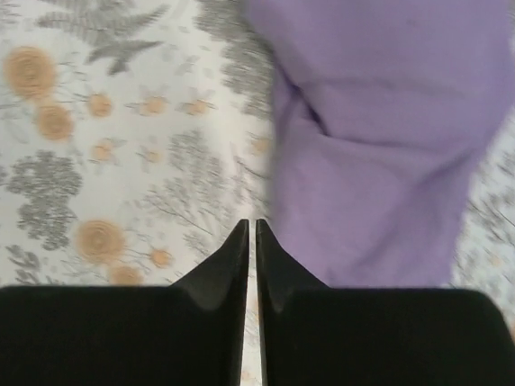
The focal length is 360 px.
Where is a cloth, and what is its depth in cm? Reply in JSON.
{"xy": [395, 78], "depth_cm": 25.6}
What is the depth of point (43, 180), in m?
0.291
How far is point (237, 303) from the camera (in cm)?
10.0
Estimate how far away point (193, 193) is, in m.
0.304
